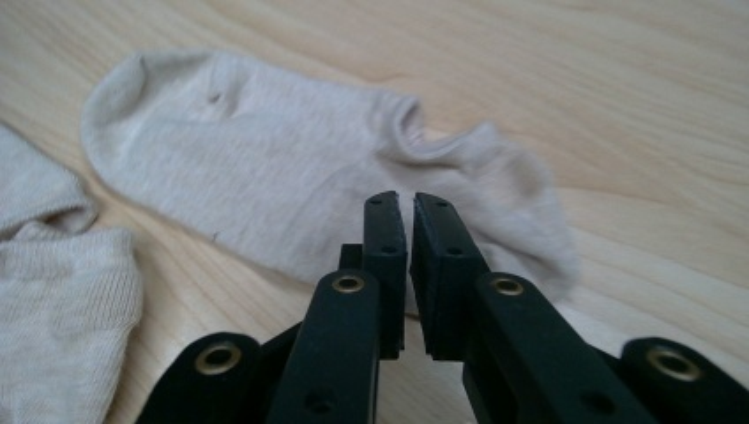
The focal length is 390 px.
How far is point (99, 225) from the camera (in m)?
0.13
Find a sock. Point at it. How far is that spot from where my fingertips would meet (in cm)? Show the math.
Where the fingertips would meet: at (404, 234), depth ≈ 11.2 cm
Sock: at (248, 147), depth ≈ 14.2 cm
Ahead = object depth − fingertip depth = 14.2 − 11.2 = 3.0 cm
Right of the fingertips ≈ -5.5 cm
Down from the fingertips ≈ -3.0 cm
Straight-line distance = √(ahead² + right² + down²) = √(3.0² + (-5.5)² + (-3.0)²) = 6.9 cm
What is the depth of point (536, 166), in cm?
14.1
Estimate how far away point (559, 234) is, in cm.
13.0
